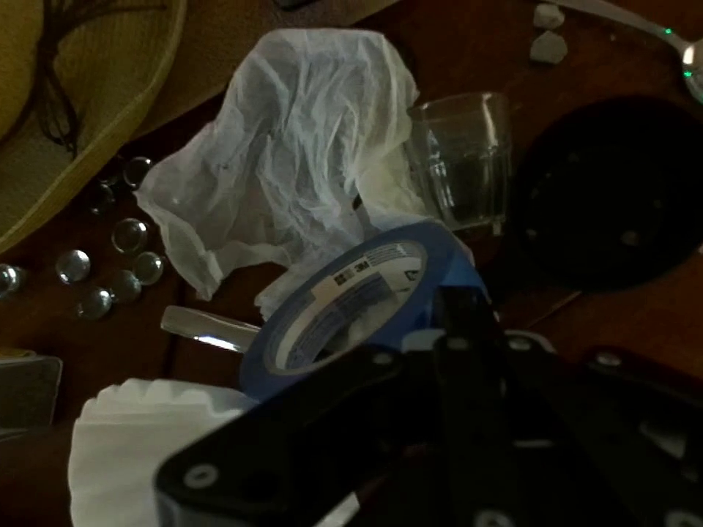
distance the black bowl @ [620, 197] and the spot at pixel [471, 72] about 10.0 cm
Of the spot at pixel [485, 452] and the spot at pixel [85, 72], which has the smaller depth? the spot at pixel [485, 452]
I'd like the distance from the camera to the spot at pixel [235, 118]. about 25.8 cm
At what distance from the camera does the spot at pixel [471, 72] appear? about 28.6 cm
